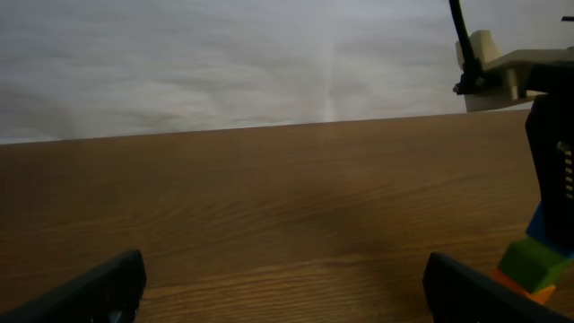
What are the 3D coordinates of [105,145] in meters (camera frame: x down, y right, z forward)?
(-0.032, -0.340, 0.557)

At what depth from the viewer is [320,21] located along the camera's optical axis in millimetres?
570

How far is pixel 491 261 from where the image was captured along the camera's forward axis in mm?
326

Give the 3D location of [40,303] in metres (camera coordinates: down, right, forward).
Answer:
(0.032, -0.054, 0.064)

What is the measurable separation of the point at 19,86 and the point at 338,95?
2.024 ft

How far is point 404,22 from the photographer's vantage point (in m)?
0.60

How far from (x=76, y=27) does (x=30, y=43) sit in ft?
0.27

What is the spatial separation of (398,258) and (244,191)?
0.23 meters

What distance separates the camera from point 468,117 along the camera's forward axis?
28.61 inches

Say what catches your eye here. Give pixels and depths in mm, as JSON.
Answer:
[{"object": "green cube", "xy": [534, 263], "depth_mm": 208}]

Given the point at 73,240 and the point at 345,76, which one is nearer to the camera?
the point at 73,240

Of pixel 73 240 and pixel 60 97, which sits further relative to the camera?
pixel 60 97

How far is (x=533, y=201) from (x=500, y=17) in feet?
1.46

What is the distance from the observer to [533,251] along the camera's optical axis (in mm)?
209

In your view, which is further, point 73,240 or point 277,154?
point 277,154

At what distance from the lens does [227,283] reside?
295mm

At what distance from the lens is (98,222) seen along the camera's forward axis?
0.37m

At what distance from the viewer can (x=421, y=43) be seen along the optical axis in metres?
0.63
